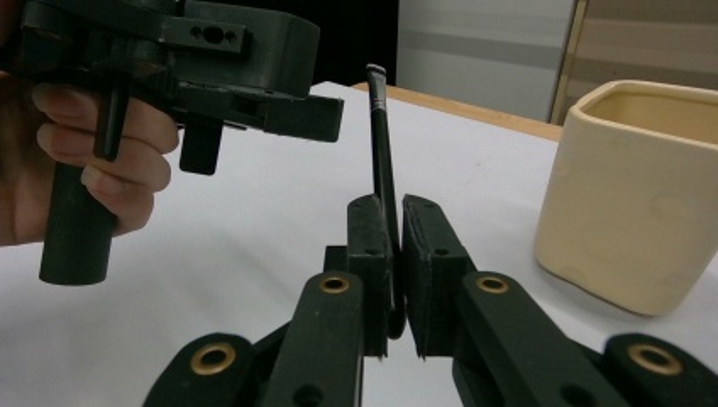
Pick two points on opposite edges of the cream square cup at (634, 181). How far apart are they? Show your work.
True size ≈ 13.1 cm
Edge pixels: (617, 303), (649, 83)
Apparent size = √((649 - 617)² + (303 - 83)²) = 222 px
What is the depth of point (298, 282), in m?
0.253
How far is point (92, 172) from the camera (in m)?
0.151
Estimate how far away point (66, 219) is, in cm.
15.5
